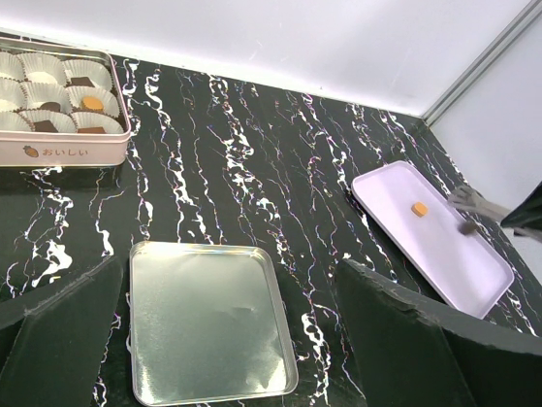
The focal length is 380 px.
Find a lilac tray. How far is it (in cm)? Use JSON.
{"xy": [461, 265], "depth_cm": 67.1}
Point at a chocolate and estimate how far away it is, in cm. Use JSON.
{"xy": [53, 106], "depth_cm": 50.8}
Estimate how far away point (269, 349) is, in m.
0.44
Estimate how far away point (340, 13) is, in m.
0.73
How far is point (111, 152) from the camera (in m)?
0.49
